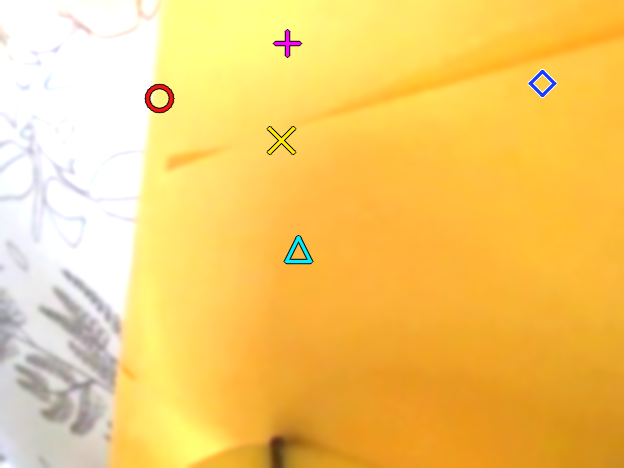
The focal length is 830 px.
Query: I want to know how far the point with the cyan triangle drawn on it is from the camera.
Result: about 7.9 centimeters
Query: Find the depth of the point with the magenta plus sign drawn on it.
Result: about 6.9 centimeters
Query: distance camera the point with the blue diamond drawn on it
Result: about 5.5 centimeters
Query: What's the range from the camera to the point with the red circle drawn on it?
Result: about 8.4 centimeters
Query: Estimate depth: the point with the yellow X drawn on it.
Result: about 7.4 centimeters
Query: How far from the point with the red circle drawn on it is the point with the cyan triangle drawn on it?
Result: about 2.2 centimeters
